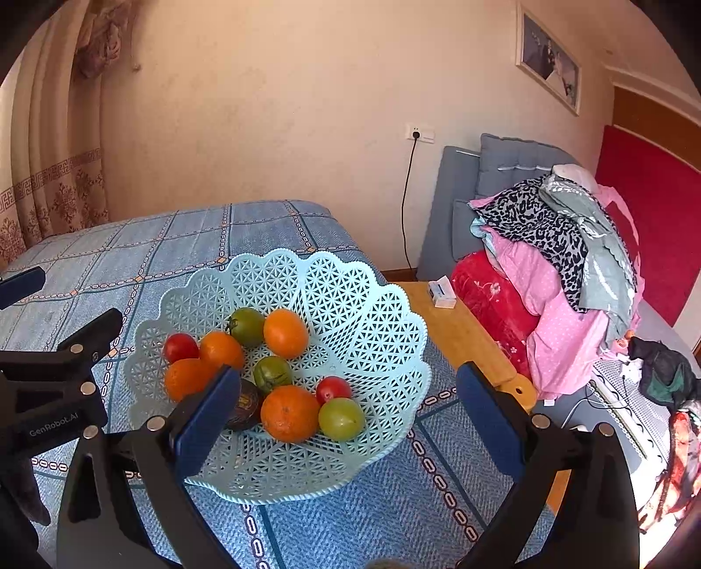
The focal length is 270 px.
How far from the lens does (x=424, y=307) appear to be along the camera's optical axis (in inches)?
40.55

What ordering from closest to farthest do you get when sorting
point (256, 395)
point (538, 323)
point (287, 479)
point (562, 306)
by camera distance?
point (287, 479)
point (256, 395)
point (562, 306)
point (538, 323)

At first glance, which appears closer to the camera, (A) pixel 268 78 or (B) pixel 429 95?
(A) pixel 268 78

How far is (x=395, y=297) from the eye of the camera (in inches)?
8.14

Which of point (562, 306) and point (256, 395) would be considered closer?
point (256, 395)

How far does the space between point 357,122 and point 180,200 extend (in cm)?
87.0

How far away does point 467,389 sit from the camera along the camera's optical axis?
3.67 inches

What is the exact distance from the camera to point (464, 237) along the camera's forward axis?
130.0cm

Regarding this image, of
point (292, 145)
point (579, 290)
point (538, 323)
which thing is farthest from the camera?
point (292, 145)

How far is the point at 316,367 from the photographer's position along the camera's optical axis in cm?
21.1

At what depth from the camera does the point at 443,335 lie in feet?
3.011

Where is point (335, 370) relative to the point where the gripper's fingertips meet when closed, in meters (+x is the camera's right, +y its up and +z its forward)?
(-0.011, -0.030, 0.081)

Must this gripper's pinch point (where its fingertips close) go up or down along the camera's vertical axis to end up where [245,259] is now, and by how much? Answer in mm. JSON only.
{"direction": "up", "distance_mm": 64}

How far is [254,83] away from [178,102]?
1.084 ft

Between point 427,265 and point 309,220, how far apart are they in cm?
125.4

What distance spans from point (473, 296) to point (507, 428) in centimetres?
126.5

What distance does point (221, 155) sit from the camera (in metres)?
0.945

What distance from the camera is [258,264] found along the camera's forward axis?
248mm

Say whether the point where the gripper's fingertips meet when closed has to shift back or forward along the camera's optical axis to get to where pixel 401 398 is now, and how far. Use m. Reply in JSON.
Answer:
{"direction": "forward", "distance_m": 0.025}

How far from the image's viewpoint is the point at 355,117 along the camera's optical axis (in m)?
1.050

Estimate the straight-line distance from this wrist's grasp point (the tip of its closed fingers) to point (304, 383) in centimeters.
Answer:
8.4

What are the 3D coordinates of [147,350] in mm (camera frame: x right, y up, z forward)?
(-149, -46, 156)

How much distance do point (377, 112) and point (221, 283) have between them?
1195mm

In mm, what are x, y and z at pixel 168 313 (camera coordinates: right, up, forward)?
(-150, -21, 187)

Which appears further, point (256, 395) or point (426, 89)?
point (426, 89)

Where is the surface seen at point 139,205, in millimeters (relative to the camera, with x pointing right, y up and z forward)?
(-937, 373, 901)

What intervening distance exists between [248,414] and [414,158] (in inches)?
55.42
